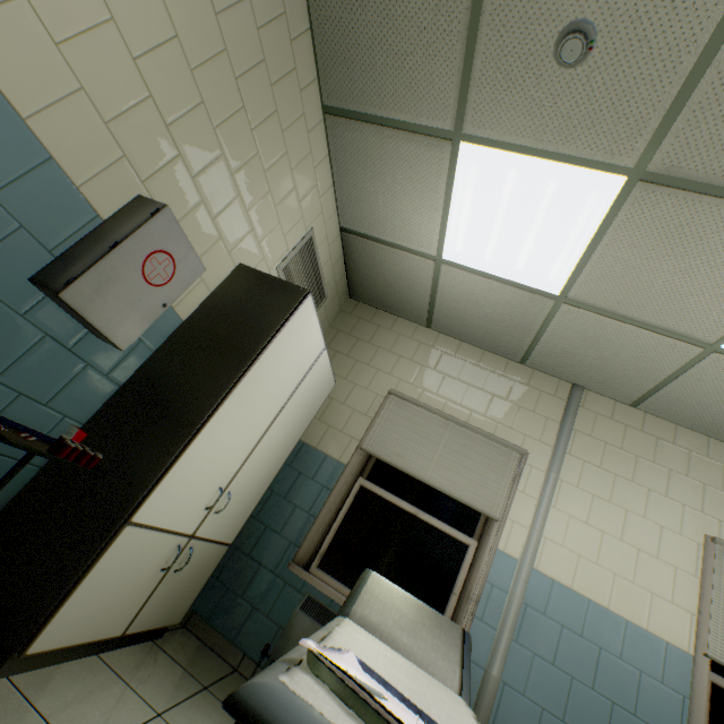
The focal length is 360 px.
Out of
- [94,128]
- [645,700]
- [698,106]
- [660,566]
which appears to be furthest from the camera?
[660,566]

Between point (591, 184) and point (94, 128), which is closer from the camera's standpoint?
point (94, 128)

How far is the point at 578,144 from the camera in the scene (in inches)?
76.6

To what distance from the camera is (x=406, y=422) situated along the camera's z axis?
3.36m

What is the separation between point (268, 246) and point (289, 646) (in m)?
2.80

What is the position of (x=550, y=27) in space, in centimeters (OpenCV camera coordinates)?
(86, -153, 165)

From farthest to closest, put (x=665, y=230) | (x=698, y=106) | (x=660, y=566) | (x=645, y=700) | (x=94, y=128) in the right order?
1. (x=660, y=566)
2. (x=645, y=700)
3. (x=665, y=230)
4. (x=698, y=106)
5. (x=94, y=128)

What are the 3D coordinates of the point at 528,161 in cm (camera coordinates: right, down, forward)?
(98, -118, 213)

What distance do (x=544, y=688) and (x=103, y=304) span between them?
3.43m

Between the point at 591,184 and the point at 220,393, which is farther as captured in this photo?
the point at 591,184

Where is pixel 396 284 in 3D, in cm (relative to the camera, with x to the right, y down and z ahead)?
(34, -77, 361)

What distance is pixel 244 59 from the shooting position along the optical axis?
1875mm

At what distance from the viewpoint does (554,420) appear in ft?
10.9

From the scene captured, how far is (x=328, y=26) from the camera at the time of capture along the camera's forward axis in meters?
2.10

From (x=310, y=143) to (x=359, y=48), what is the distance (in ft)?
2.11

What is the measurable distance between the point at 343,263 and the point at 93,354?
2484 mm

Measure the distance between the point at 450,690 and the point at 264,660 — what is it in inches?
56.8

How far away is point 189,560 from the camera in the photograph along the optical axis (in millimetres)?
2107

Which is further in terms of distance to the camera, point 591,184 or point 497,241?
point 497,241

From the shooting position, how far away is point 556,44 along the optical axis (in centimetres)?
165

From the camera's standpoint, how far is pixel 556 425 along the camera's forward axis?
3291 millimetres

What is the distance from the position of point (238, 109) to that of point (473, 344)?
9.24 feet

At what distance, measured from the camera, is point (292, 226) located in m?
2.77
